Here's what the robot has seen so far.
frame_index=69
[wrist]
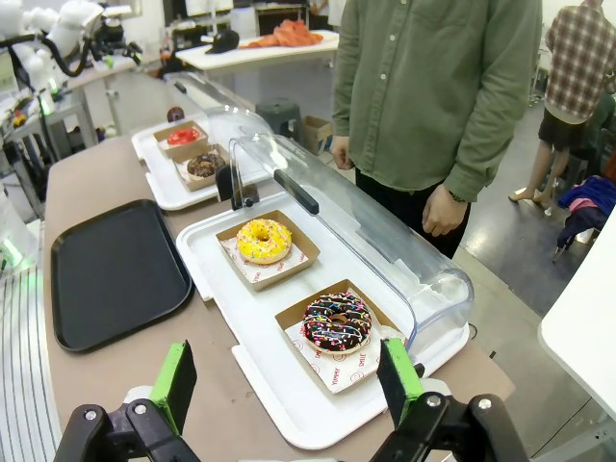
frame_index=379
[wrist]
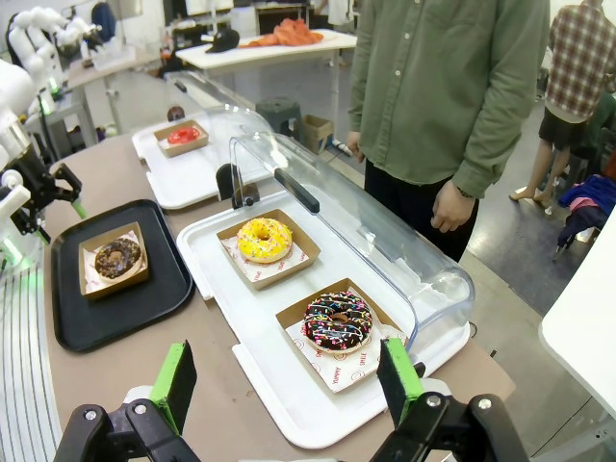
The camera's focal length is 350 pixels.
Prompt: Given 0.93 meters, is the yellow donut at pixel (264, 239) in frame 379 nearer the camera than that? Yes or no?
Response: yes

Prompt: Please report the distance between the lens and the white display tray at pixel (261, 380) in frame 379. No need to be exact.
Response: 0.4 meters

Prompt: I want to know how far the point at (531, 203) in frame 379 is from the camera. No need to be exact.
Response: 2.0 meters

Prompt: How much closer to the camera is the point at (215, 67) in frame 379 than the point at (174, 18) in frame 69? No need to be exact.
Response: 1.5 meters

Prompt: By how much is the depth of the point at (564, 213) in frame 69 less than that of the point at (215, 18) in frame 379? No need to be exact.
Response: 1.1 meters

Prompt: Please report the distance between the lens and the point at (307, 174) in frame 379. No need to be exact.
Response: 0.5 meters

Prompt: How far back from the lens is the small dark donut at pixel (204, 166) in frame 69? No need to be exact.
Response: 0.8 meters

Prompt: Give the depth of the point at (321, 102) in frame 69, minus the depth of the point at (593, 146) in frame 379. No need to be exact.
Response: 1.2 meters

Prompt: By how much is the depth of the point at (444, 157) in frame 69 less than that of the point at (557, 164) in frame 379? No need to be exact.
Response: 1.1 meters

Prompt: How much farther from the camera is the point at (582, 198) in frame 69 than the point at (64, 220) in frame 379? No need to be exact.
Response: 1.0 meters

